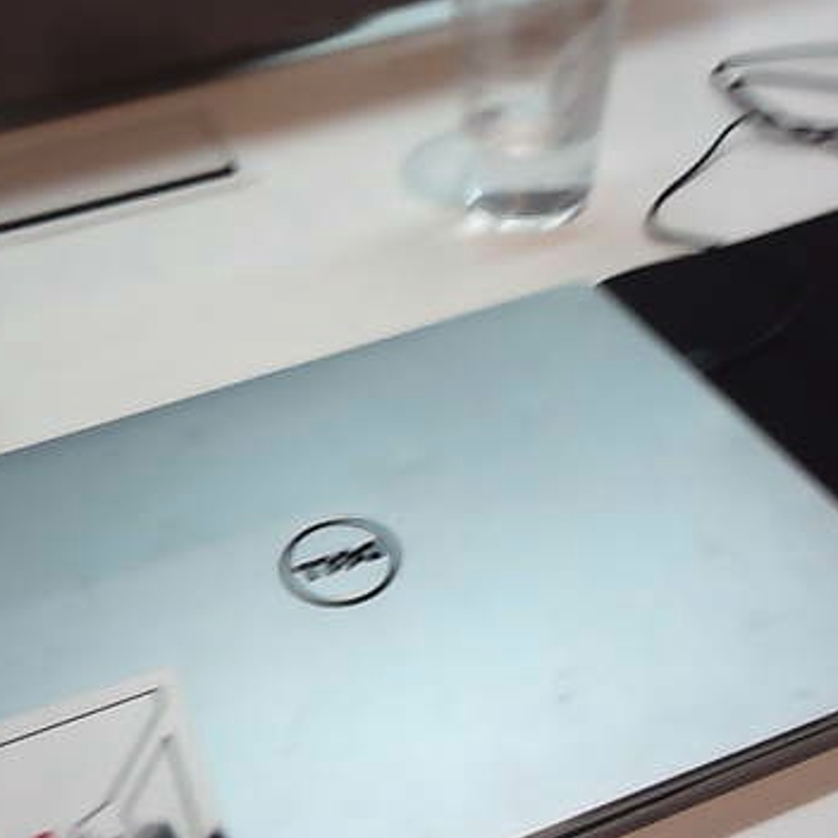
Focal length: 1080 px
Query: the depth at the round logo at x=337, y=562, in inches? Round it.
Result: Estimated at 15 inches.
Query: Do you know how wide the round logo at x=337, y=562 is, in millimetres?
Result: Best guess: 41 millimetres.
